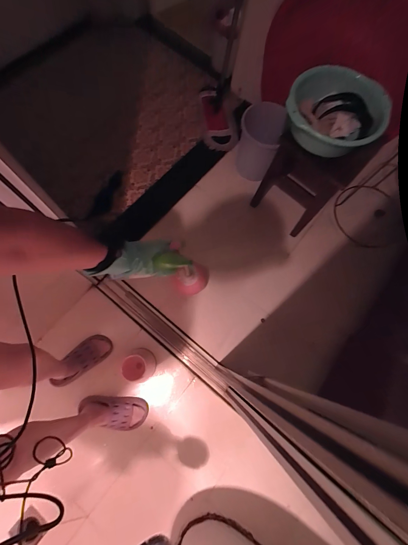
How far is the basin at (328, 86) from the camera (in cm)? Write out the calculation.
Edges: (286, 111), (391, 111)
Real size ≈ 35.8 cm
Size in pixels = 391 - 286 = 105 px
Focal length ≈ 260 px
Distance = focal length * real size / size in pixels = 260 * 35.8 / 105 = 88.6 cm
